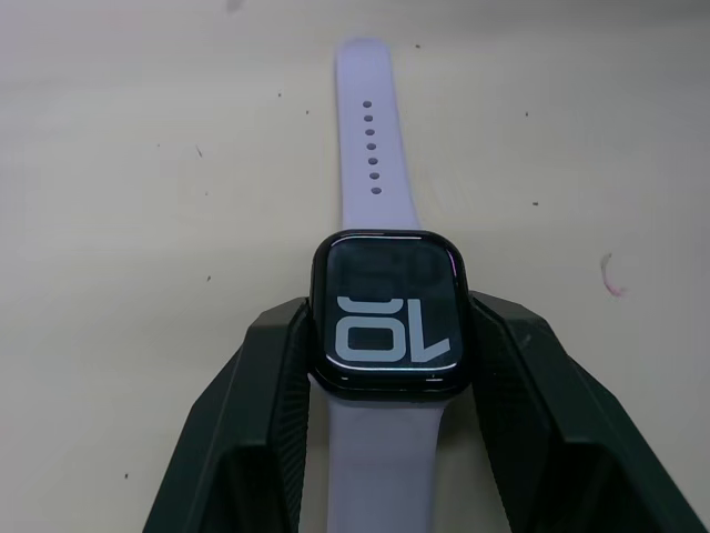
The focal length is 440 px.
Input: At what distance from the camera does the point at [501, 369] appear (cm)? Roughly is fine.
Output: That's 8cm.
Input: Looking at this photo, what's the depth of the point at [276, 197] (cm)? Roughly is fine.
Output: It's roughly 14cm from the lens.
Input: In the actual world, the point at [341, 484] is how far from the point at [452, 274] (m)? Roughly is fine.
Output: Close to 0.05m.
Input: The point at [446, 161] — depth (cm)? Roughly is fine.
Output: Its depth is about 14cm.
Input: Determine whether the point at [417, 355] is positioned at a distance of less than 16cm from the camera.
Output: yep
